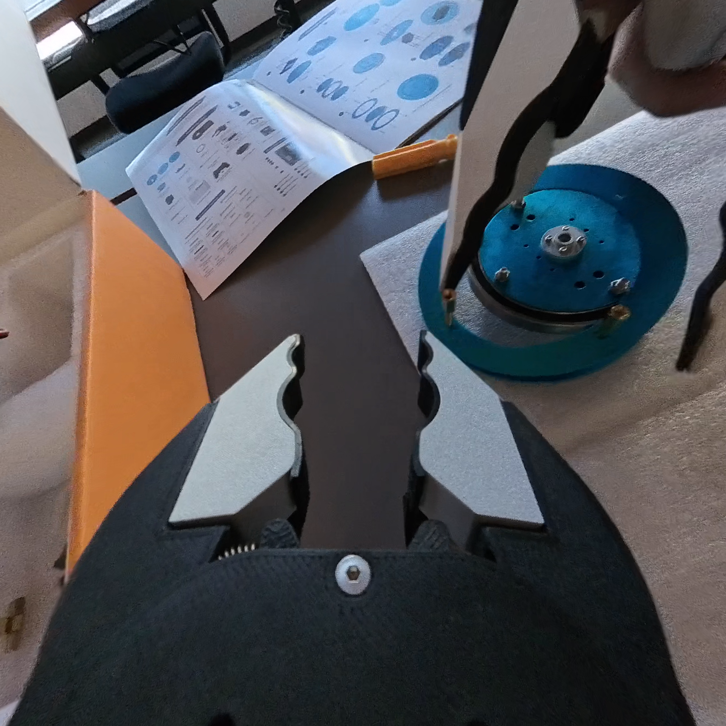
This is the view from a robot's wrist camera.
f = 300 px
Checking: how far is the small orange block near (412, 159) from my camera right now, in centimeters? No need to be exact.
25 centimeters
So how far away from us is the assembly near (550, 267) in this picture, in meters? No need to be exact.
0.16 meters
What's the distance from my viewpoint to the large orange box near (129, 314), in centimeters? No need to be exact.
18 centimeters
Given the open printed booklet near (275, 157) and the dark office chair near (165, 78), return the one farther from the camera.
the dark office chair
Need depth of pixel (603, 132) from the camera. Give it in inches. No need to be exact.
8 inches
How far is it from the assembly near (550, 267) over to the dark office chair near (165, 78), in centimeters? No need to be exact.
169 centimeters
